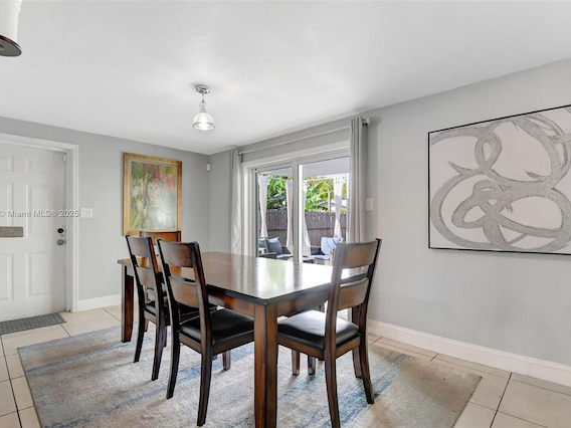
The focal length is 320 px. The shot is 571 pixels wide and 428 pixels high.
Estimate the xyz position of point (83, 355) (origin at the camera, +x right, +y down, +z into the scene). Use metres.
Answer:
(-1.65, 1.15, 2.51)

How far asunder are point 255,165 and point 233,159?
383 mm

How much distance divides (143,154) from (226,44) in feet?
9.41

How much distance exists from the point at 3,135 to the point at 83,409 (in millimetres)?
3041

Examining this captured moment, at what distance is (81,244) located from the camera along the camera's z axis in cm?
375

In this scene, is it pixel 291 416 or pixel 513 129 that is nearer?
pixel 291 416

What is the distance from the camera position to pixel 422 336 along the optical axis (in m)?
2.83

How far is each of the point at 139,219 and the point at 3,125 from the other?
1.76 m

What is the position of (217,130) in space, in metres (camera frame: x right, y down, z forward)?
(-0.83, -1.02, 3.81)

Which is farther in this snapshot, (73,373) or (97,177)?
(97,177)

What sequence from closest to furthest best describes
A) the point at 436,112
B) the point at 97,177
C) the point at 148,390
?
1. the point at 148,390
2. the point at 436,112
3. the point at 97,177

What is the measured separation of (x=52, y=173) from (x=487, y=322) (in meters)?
4.67

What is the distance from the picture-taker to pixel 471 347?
258 centimetres

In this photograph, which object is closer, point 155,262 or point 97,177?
point 155,262

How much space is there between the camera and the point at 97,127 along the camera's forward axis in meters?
3.63

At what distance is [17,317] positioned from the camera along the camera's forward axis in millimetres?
3374

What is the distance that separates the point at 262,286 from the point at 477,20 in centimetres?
189

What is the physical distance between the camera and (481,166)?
2.54m

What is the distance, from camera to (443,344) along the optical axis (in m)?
2.71

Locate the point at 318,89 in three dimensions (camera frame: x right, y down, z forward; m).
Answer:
(0.27, -1.06, 2.70)

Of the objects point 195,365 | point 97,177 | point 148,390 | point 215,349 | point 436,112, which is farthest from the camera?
point 97,177

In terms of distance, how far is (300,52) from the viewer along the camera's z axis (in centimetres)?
210

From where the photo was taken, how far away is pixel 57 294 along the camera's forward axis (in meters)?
3.68
